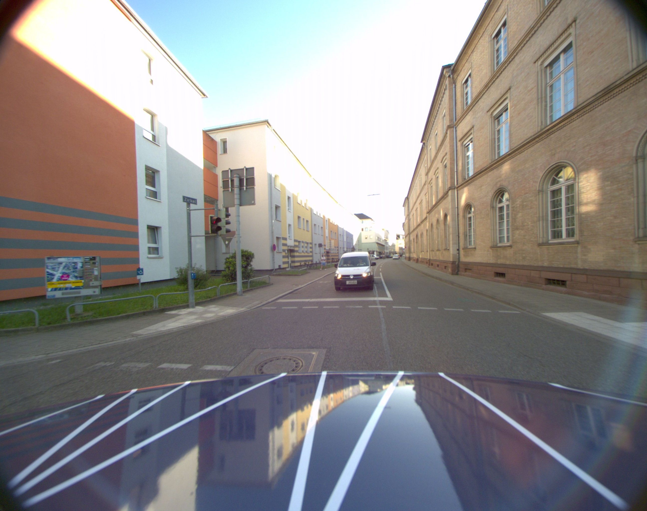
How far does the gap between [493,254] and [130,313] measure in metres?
15.3

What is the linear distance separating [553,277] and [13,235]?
55.8 feet

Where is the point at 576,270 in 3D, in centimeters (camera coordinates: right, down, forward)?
(817, 40, 738)

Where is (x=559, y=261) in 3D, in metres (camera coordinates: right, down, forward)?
(8.24, 0.10, 7.97)

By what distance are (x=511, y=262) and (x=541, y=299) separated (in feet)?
10.1

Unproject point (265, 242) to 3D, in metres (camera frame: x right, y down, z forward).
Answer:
(-4.75, -1.26, 18.12)

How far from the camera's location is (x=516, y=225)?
999 cm

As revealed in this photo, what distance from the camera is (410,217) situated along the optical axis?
4963cm

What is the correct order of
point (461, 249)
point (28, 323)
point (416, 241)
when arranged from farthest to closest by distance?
point (416, 241) → point (461, 249) → point (28, 323)

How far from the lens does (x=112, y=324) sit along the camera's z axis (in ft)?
19.6

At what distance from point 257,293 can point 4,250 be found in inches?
293

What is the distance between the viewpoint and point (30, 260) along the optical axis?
670 cm

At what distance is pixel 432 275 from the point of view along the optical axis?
668 inches

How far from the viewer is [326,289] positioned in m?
11.9

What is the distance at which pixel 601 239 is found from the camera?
21.7ft

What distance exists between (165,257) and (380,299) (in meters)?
10.7

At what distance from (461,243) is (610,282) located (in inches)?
349

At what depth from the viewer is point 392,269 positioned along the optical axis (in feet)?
83.5

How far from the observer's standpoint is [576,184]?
7.26 metres

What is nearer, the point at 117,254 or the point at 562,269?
the point at 562,269

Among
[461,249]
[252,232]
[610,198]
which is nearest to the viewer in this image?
[610,198]

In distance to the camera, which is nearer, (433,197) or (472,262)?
(472,262)
